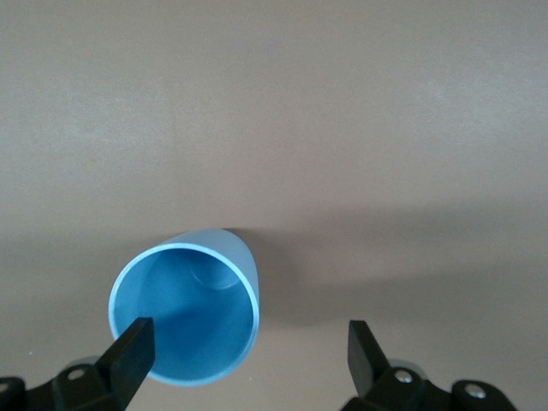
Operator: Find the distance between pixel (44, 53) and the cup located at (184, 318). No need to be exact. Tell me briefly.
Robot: The segment joining pixel (44, 53) and the cup located at (184, 318) has a length of 231 mm.
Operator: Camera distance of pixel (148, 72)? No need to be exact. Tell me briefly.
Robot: Relative to the camera, pixel (148, 72) sits at a depth of 257 mm.
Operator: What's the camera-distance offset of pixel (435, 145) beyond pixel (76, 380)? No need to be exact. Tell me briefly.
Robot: The depth gap between pixel (76, 380) and the farther pixel (435, 145) is 161 mm.
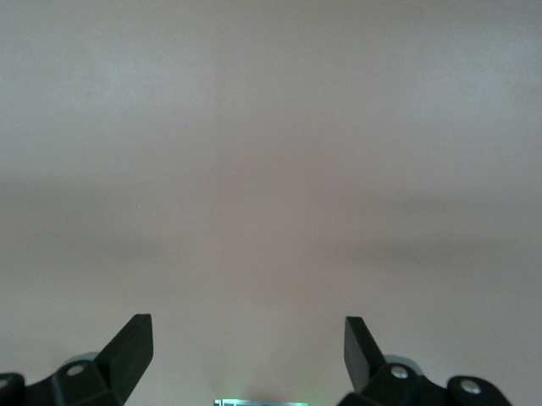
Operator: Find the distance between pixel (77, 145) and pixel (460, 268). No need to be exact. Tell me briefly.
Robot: The segment joining pixel (77, 145) and pixel (460, 268) has a length of 702 mm.
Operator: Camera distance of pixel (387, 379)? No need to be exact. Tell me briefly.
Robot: Relative to the camera, pixel (387, 379) sits at a depth of 101 mm.
